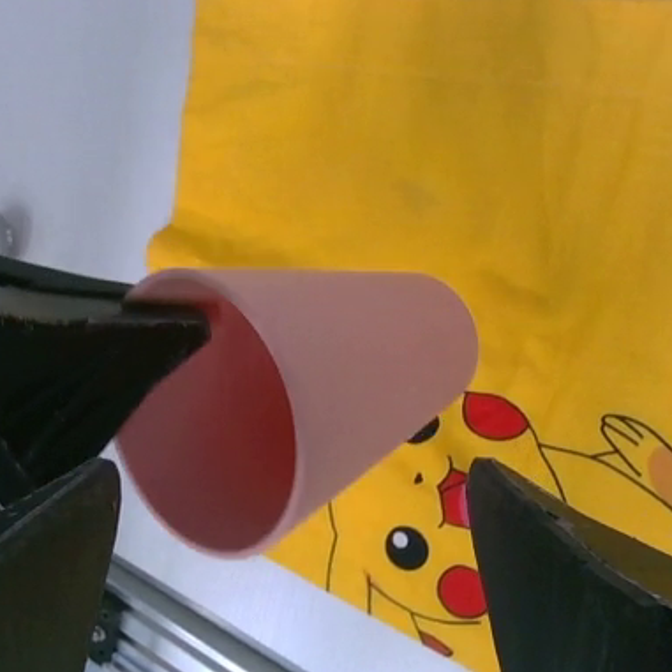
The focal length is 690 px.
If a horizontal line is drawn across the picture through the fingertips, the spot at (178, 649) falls below it.
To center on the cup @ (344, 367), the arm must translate right.
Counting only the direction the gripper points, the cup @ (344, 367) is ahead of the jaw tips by 2 inches.
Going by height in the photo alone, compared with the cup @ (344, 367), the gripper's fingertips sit lower.
